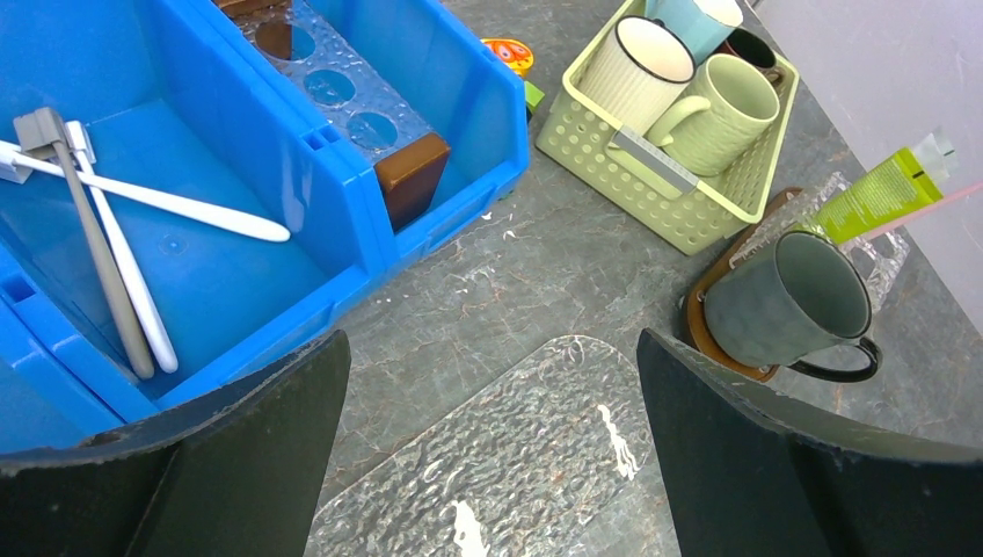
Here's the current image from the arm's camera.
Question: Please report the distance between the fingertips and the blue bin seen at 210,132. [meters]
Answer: 0.308 meters.

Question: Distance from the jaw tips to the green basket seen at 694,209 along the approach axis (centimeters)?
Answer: 24.7 centimeters.

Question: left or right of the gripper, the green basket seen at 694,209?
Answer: Right.

